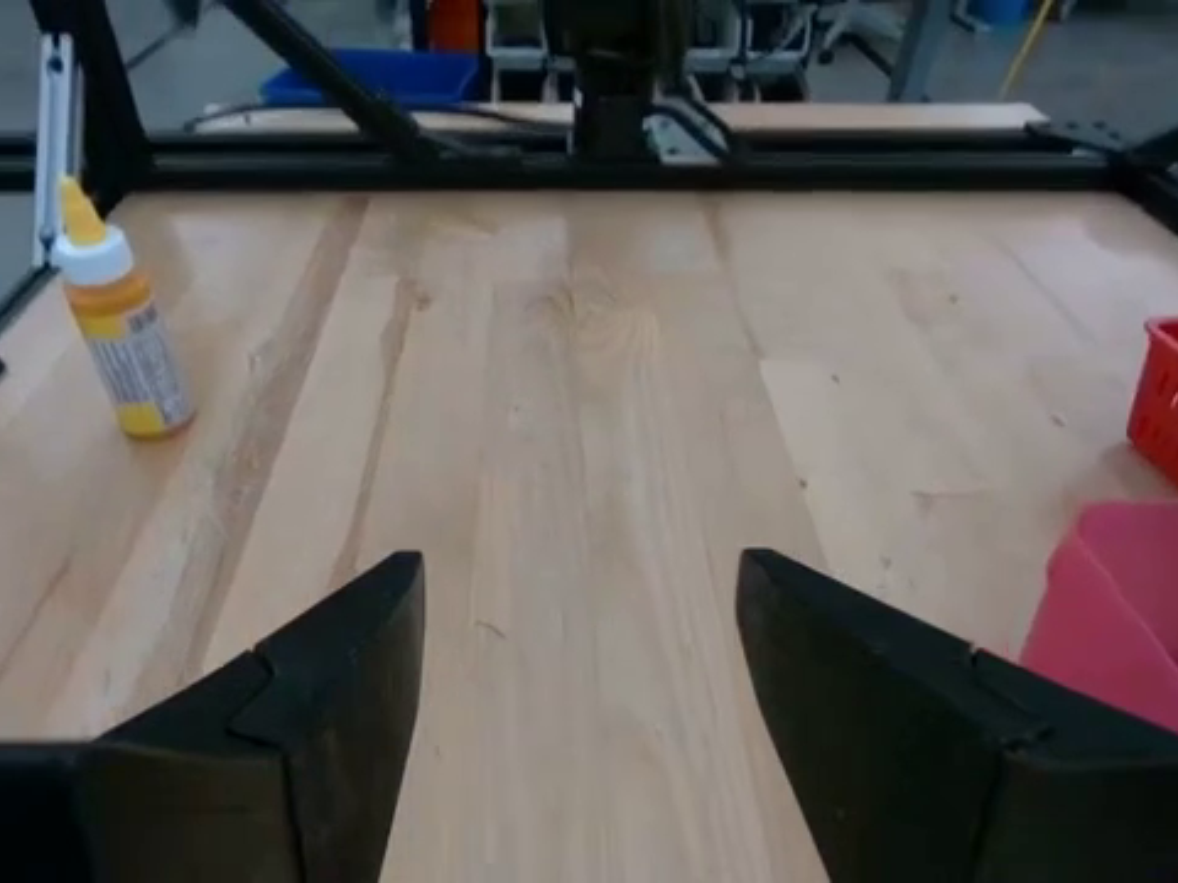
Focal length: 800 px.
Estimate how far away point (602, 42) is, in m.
0.517
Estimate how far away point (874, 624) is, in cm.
8.0
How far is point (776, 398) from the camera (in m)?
0.392
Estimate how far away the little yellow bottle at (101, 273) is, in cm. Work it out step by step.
Real size ≈ 11.9 cm
Edges: (68, 177), (160, 438)
Size in the image = √((160 − 68)² + (438 − 177)²) = 277 px
Distance from the camera = focal length × real size / size in the image = 800 × 11.9 / 277 = 34.4 cm
